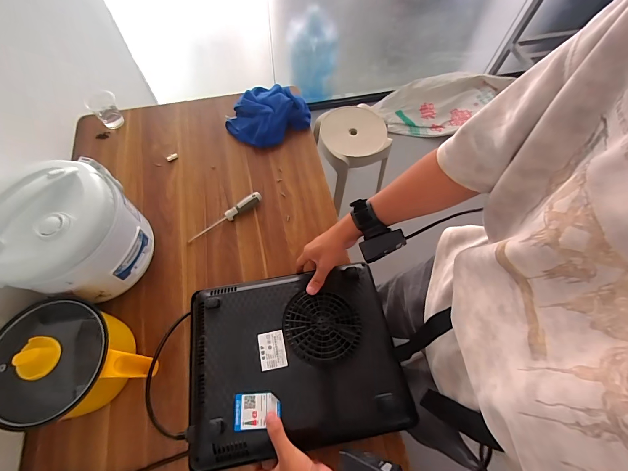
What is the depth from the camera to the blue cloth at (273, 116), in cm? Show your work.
Edges: (225, 122), (310, 122)
True size parallel to the image plane ≈ 21.9 cm
Size in the image = 310 − 225 = 85 px
Focal length ≈ 320 px
Depth = focal length × true size ÷ size in the image = 320 × 21.9 ÷ 85 = 82.4 cm
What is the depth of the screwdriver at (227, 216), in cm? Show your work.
Edges: (188, 240), (262, 197)
True size parallel to the image plane ≈ 18.6 cm
Size in the image = √((262 − 188)² + (240 − 197)²) = 86 px
Depth = focal length × true size ÷ size in the image = 320 × 18.6 ÷ 86 = 69.2 cm
